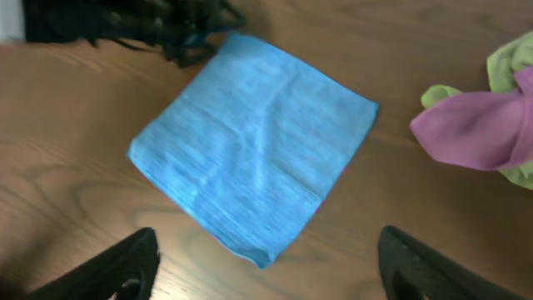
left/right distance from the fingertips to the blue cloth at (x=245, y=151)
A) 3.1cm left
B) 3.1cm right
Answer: A) 3.1cm left
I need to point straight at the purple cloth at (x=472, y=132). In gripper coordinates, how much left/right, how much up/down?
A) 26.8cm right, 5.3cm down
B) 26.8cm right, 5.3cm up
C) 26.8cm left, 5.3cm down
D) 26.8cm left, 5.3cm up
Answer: A) 26.8cm right, 5.3cm down
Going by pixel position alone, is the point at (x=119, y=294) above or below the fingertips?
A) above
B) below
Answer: B) below
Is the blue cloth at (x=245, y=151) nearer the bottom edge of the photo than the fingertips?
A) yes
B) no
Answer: B) no
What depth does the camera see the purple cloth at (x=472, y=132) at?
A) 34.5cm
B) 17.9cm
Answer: A) 34.5cm
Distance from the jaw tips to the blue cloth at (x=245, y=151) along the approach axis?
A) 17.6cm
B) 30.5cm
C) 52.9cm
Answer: B) 30.5cm
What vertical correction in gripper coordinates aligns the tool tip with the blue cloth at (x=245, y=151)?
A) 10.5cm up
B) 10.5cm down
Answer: B) 10.5cm down
